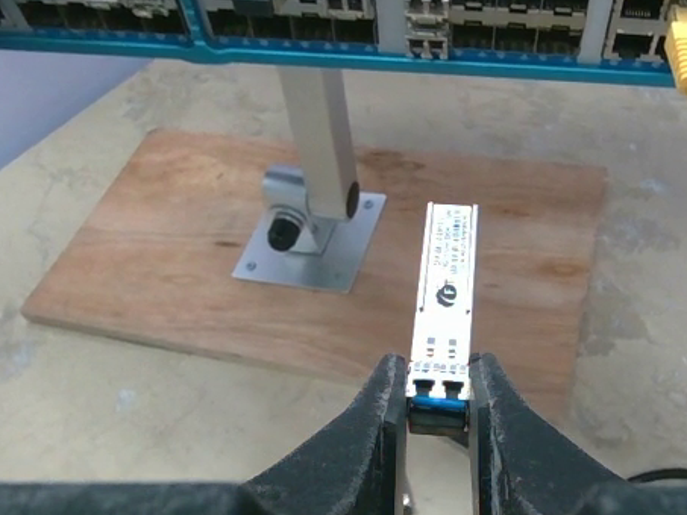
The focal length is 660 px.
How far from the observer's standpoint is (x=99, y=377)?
525 millimetres

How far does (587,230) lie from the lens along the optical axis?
0.475 m

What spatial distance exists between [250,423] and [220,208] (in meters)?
0.205

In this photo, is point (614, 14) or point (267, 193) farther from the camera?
point (267, 193)

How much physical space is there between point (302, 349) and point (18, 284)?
0.285 m

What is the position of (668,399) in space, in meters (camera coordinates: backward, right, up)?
(-0.391, 0.207, -0.091)

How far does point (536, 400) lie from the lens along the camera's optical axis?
40.4cm

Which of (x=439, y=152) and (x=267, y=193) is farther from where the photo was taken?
(x=439, y=152)

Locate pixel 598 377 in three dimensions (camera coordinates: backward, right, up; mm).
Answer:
(-414, 168, -80)

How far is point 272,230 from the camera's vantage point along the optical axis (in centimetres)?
49.2

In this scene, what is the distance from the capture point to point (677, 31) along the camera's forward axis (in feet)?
0.600

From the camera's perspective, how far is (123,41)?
248mm

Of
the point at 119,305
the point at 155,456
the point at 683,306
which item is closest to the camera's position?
the point at 683,306

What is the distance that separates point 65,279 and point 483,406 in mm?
531

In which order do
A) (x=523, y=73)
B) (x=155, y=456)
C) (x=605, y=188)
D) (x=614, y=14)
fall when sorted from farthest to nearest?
(x=605, y=188) → (x=155, y=456) → (x=523, y=73) → (x=614, y=14)

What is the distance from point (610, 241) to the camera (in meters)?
0.478

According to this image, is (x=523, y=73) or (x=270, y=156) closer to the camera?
(x=523, y=73)

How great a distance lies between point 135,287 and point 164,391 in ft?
0.325

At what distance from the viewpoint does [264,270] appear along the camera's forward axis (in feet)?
1.728

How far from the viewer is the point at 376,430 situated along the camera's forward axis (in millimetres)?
103

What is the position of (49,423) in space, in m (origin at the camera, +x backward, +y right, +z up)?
(-0.510, -0.212, -0.122)

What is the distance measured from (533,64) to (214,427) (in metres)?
0.346

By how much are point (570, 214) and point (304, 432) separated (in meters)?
0.255
